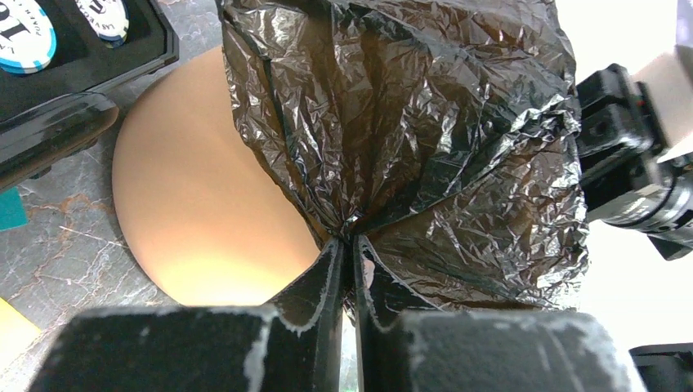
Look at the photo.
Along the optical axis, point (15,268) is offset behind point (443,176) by 4.1 cm.
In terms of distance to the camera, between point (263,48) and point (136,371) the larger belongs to point (263,48).
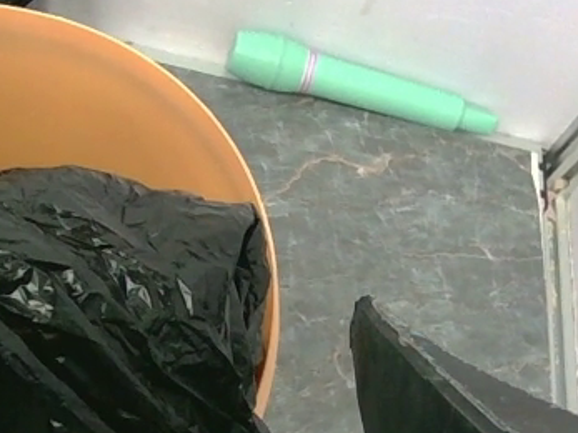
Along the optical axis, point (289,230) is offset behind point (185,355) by 42.5 cm.
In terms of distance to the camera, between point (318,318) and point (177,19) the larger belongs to point (177,19).
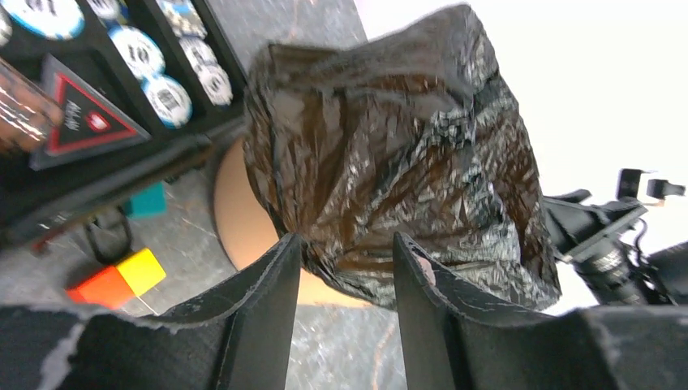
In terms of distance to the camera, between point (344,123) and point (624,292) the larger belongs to point (624,292).
